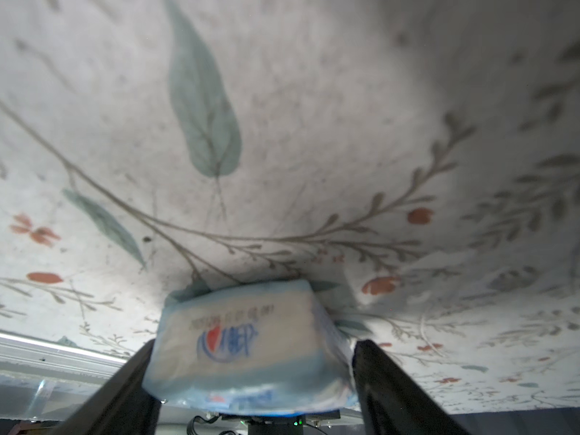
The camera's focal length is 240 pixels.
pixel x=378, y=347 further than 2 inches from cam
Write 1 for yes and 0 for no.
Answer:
1
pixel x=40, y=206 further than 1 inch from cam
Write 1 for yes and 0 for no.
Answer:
1
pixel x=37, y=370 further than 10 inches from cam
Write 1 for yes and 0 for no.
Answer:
0
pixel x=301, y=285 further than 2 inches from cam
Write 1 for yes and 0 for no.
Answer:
1
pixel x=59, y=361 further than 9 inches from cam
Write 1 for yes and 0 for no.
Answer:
0
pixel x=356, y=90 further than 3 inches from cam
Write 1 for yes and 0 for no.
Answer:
0
